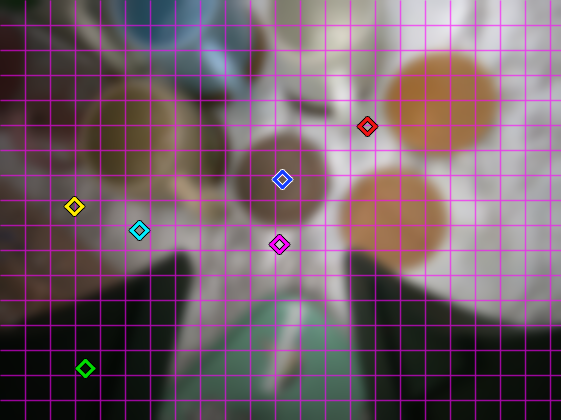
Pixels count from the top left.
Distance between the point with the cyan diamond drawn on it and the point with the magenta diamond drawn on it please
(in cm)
Just about 15.3 centimetres.
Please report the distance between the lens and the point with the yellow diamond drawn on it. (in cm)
Around 38.3 centimetres.
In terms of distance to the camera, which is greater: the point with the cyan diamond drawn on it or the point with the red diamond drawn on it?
The point with the cyan diamond drawn on it sits farther back.
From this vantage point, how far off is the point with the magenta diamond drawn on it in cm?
About 32.8 centimetres from the camera.
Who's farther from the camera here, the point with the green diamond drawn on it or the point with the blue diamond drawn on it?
The point with the blue diamond drawn on it.
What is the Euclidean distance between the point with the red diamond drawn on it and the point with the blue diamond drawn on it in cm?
approx 9.2 centimetres
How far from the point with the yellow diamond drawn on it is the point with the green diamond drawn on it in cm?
About 37.1 centimetres.
